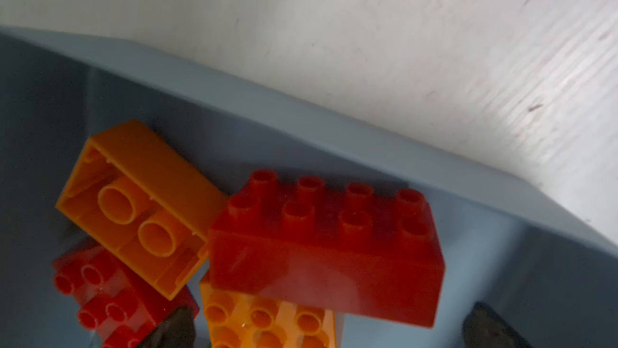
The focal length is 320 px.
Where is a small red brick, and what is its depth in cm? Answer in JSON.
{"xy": [104, 298], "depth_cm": 12.4}
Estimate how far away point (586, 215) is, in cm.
10.4
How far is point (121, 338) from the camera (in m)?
0.126
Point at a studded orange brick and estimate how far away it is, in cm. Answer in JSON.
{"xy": [272, 332], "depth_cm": 11.2}
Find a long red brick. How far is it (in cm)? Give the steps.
Pixel: (327, 253)
Edges: (214, 222), (444, 263)
Span in pixels = √((444 − 214)² + (263 − 222)²) = 234 px
True span ≈ 6.5 cm
Depth = focal length × true span ÷ span in pixels = 320 × 6.5 ÷ 234 = 8.9 cm
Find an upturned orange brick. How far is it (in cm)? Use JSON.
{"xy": [139, 203], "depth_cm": 10.1}
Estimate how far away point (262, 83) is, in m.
0.106
